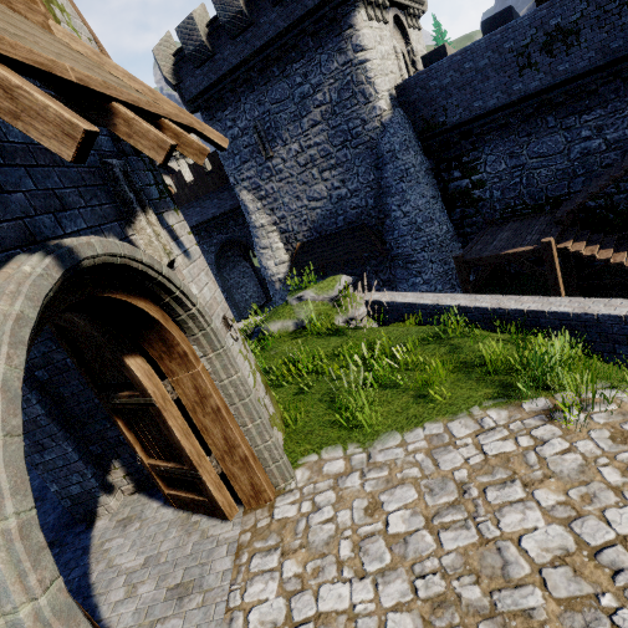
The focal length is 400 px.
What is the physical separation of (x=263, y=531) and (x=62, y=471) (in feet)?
11.9

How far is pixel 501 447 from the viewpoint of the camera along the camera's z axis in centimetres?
482

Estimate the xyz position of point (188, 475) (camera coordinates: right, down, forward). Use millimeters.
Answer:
(-1651, 2119, 5089)

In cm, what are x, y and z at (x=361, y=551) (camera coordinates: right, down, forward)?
(50, 254, 421)

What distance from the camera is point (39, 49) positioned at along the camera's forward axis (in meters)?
2.66

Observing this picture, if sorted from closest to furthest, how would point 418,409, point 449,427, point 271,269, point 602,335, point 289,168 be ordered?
point 449,427
point 418,409
point 602,335
point 289,168
point 271,269

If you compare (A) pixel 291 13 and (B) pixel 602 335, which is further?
(A) pixel 291 13

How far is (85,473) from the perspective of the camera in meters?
6.18

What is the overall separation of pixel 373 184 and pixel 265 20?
8460mm

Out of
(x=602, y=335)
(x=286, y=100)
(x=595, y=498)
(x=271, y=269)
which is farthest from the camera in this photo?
(x=271, y=269)

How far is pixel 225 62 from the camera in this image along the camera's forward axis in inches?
759

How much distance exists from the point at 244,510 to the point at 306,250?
59.4ft

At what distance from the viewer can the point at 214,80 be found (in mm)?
19885

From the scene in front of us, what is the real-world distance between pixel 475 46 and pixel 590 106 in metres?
4.80

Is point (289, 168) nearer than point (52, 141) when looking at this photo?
No

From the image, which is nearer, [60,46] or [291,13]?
[60,46]

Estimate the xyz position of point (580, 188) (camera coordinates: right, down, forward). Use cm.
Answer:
(1074, -507, 1678)

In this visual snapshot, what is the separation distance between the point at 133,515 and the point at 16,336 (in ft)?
17.7

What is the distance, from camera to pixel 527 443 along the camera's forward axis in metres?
4.73

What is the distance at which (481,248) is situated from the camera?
1579 cm

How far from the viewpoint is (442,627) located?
3322 millimetres

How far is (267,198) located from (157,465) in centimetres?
1898

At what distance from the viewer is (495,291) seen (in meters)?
18.7
